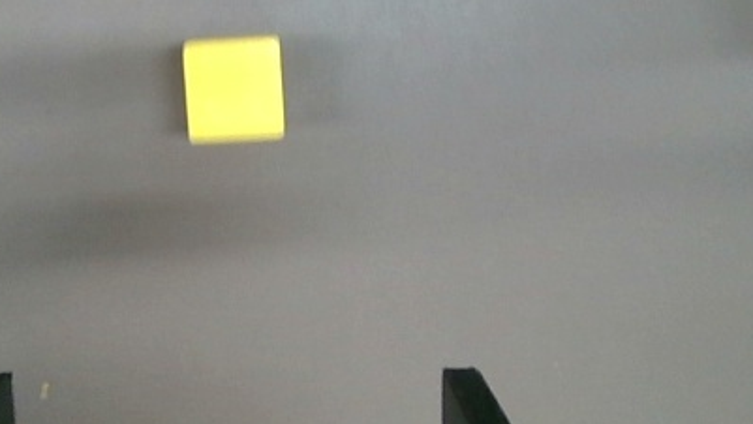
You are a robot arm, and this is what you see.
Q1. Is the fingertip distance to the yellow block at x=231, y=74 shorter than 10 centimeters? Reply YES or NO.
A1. NO

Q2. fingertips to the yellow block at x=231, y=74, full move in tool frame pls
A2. 1.0 centimeters left, 5.8 centimeters up and 21.7 centimeters forward

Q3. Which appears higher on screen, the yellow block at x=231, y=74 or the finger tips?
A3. the yellow block at x=231, y=74

